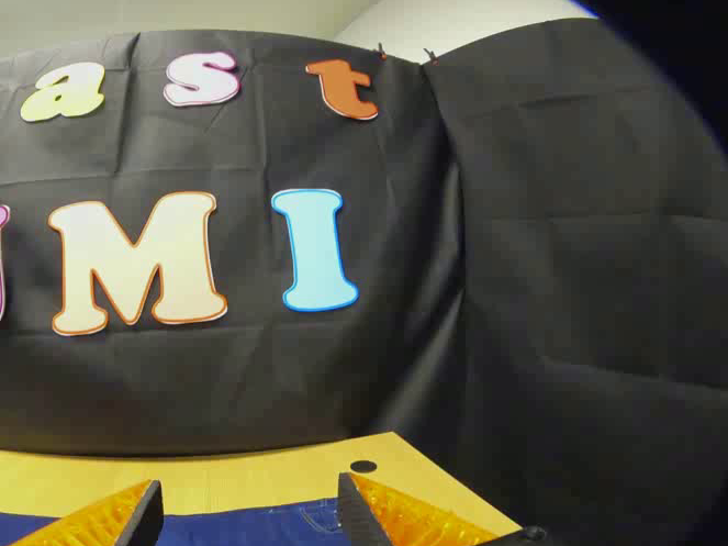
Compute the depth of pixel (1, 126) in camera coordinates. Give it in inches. Somewhere near 16.6in.
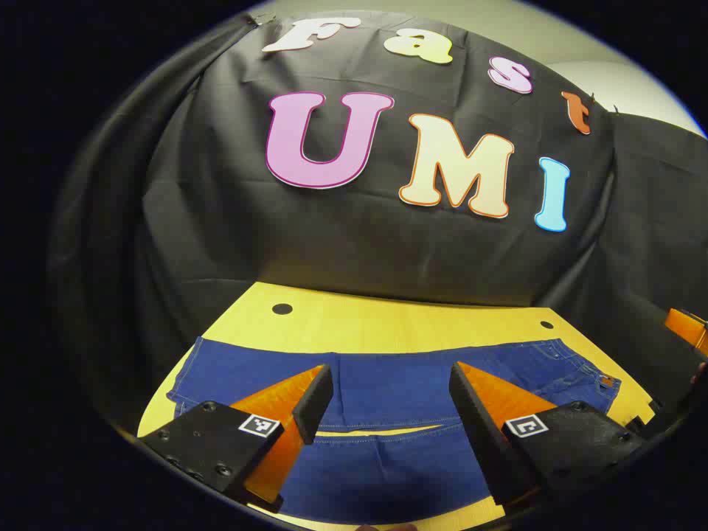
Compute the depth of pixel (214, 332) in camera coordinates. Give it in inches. Somewhere near 17.3in.
